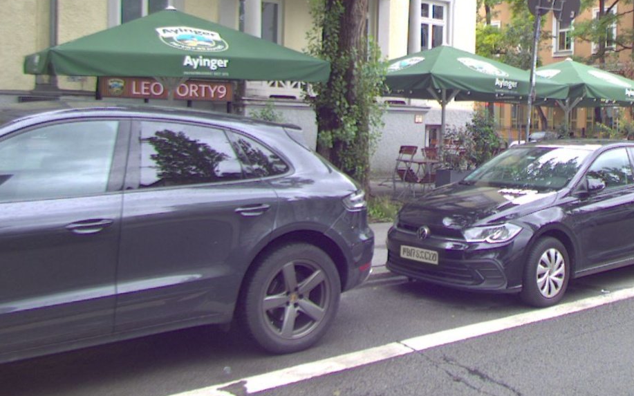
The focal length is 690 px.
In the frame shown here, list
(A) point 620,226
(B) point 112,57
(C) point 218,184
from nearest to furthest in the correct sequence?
(C) point 218,184 < (A) point 620,226 < (B) point 112,57

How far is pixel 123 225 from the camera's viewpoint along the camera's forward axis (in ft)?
13.7

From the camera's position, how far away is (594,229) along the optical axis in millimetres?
6124

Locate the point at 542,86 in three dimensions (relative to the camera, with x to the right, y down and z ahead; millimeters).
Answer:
(4181, -1987, 12210)

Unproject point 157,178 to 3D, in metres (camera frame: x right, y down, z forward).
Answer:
(-0.94, -0.12, 4.37)

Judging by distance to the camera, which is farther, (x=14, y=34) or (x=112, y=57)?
(x=14, y=34)

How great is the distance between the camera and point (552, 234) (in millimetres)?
6215

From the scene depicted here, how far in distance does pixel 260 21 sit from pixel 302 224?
11196 millimetres

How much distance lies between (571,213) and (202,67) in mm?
5138

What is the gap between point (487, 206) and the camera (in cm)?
590

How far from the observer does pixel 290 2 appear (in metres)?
17.2

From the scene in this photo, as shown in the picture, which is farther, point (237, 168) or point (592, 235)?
point (592, 235)

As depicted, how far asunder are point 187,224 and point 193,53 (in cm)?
500

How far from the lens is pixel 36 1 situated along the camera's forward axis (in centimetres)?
1463

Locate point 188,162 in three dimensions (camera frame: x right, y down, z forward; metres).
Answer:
(-0.81, -0.23, 4.63)

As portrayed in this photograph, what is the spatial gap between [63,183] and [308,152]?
5.43 ft

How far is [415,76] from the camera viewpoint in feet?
37.1

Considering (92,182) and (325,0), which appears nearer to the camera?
(92,182)

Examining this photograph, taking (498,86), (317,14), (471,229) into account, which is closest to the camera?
(471,229)

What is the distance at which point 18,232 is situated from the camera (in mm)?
3883

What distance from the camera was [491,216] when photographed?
578 centimetres

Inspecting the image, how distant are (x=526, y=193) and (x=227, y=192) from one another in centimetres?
292

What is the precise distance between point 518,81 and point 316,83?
392 centimetres
